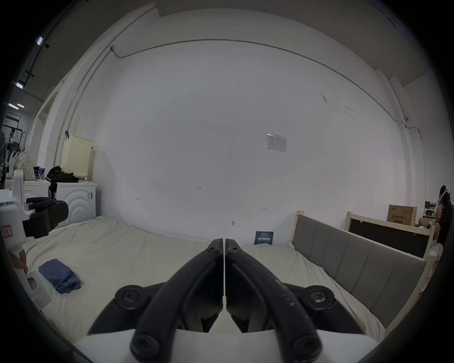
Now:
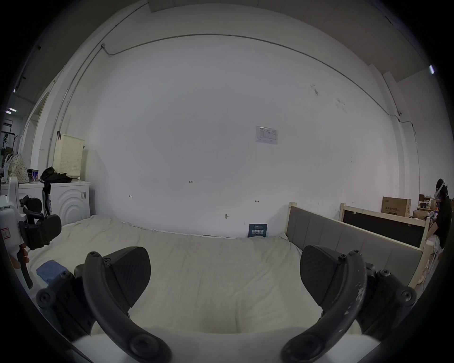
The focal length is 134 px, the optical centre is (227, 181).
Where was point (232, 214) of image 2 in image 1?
[238, 221]
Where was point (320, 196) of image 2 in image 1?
[327, 205]
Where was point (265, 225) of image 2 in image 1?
[272, 233]
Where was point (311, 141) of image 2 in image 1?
[319, 149]
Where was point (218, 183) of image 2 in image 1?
[226, 189]
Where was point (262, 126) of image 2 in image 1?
[270, 133]
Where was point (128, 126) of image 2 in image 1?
[137, 129]
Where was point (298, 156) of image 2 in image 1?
[306, 164]
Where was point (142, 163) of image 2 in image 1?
[150, 167]
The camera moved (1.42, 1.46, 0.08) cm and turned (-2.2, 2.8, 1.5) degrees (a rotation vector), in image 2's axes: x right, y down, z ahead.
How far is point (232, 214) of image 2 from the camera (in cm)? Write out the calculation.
Match in image 1: (238, 221)
Lens distortion: small
Without the rotation = (238, 221) rotated by (2.2, -2.8, -1.5) degrees = (232, 215)
Disparity in y = 215 − 214 = 1 px, too small to triangulate
Estimated depth ≈ 119.6 cm
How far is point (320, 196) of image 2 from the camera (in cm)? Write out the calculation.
Match in image 1: (327, 205)
Lens distortion: too large to triangulate
Estimated depth ≈ 125.6 cm
